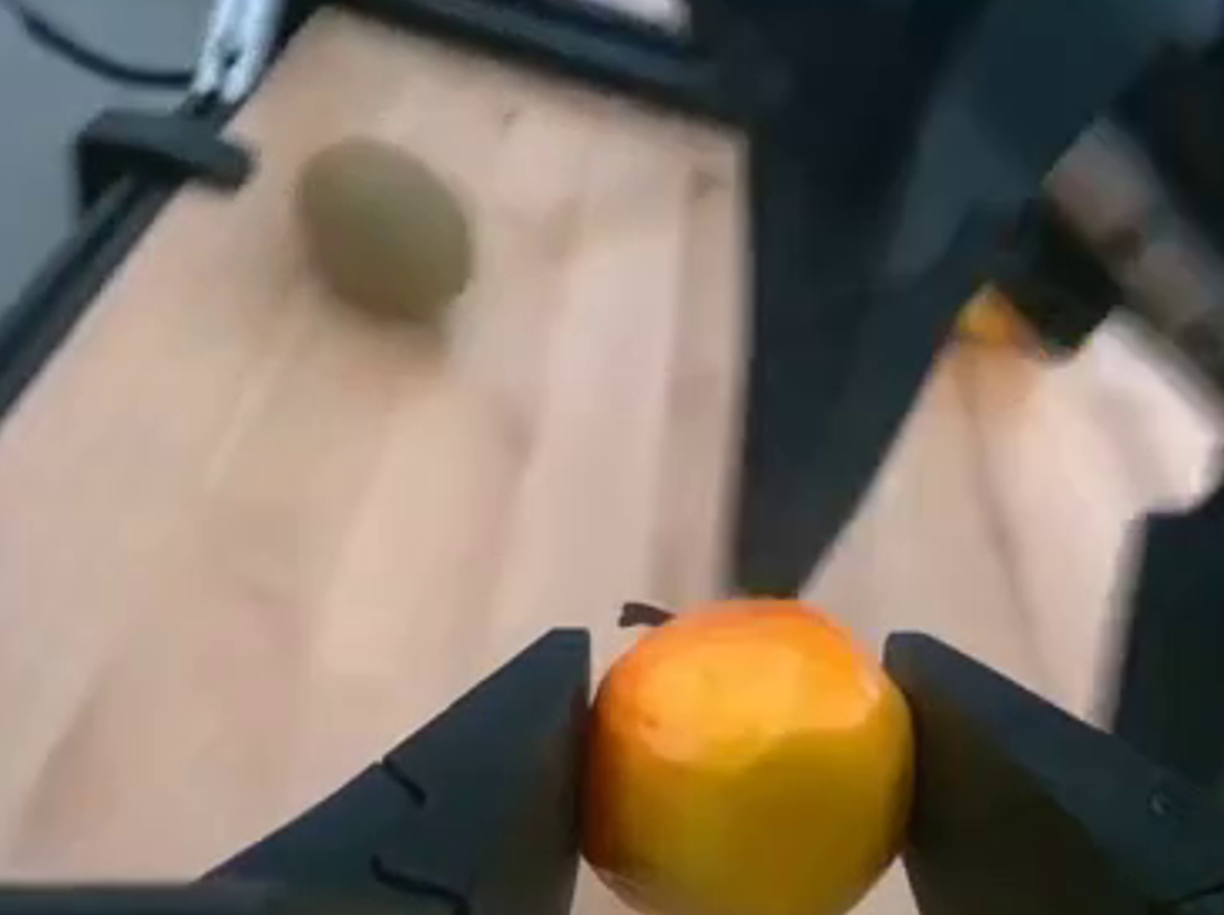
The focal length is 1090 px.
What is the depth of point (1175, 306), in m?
0.159
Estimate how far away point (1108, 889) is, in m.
0.063
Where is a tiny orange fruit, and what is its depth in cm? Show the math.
Pixel: (742, 769)
Edges: (589, 764), (912, 793)
Apparent size = √((912 − 589)² + (793 − 764)²) = 324 px
True size ≈ 2.7 cm
Depth = focal length × true size ÷ apparent size = 1090 × 2.7 ÷ 324 = 9.1 cm
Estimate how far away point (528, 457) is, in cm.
36.2
